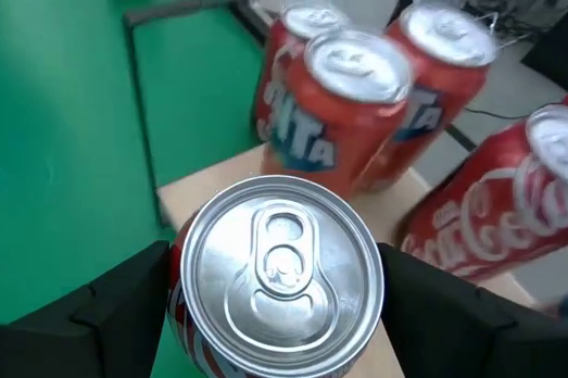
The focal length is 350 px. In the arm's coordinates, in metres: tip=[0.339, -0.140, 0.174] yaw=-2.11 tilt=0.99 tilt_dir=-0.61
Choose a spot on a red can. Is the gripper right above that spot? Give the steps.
Red can: at (496, 217)
Spot straight below the gripper: (273, 256)
Offset right in the image: about 0.121 m
Offset up in the image: about 0.045 m
Image right, in the arm's axes = (cos(yaw), sin(yaw)) = (cos(-2.11), sin(-2.11)) = (-0.513, -0.858)
Image up, in the arm's axes = (-sin(yaw), cos(yaw)) = (0.858, -0.513)
Move = offset right * image right + offset up * image up = 0.121 * (-0.513, -0.858) + 0.045 * (0.858, -0.513) = (-0.023, -0.127) m
Target = tip + move = (0.339, -0.140) + (-0.023, -0.127) = (0.316, -0.267) m
Length of the move = sqrt((-0.023)^2 + (-0.127)^2) = 0.129 m
Lined up (within 0.02 m)? 0.129 >= 0.02, so no
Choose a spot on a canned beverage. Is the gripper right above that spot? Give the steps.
Canned beverage: at (341, 112)
Spot straight below the gripper: (273, 256)
Offset right in the image: about 0.037 m
Offset up in the image: about 0.080 m
Image right, in the arm's axes = (cos(yaw), sin(yaw)) = (cos(-2.11), sin(-2.11)) = (-0.513, -0.858)
Image up, in the arm's axes = (-sin(yaw), cos(yaw)) = (0.858, -0.513)
Move = offset right * image right + offset up * image up = 0.037 * (-0.513, -0.858) + 0.080 * (0.858, -0.513) = (0.050, -0.073) m
Target = tip + move = (0.339, -0.140) + (0.050, -0.073) = (0.389, -0.213) m
Length of the move = sqrt(0.050^2 + (-0.073)^2) = 0.088 m
Lined up (within 0.02 m)? 0.088 >= 0.02, so no
